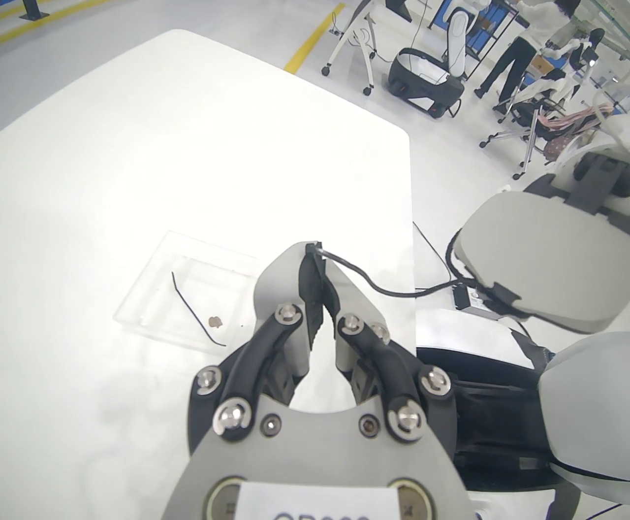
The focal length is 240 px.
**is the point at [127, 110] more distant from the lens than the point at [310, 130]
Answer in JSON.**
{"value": false}

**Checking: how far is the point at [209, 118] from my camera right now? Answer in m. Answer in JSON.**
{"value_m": 0.372}

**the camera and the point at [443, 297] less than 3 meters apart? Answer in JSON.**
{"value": true}

